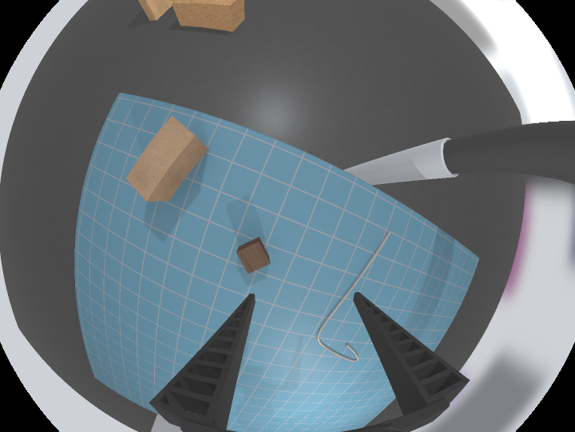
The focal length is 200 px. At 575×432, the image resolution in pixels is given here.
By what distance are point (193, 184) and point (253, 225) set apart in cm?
11.1

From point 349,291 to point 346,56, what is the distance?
1.591m

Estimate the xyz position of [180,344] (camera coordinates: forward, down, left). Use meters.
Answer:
(0.283, 0.250, 0.208)

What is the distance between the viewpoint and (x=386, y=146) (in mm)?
1183

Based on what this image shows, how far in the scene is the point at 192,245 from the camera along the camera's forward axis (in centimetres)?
27.4

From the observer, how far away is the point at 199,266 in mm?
278

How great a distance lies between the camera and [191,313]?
282 mm

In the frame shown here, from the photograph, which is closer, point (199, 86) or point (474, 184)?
point (199, 86)

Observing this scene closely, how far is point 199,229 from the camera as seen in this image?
10.80 inches

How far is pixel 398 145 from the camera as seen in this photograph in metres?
1.196

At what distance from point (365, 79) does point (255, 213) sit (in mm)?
1452

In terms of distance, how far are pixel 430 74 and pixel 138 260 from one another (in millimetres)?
2437

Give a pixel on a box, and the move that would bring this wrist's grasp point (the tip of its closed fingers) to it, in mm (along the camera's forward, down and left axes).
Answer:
[166, 162], offset (42, -134, 159)

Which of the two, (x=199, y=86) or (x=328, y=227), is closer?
(x=328, y=227)

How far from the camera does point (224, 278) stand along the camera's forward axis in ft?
0.936

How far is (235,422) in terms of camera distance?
0.320 metres

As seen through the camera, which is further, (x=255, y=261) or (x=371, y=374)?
(x=371, y=374)

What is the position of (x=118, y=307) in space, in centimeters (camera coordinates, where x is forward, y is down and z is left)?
(25.9, 18.5, 34.3)

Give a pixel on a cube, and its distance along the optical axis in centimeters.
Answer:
(253, 255), 25.4 centimeters
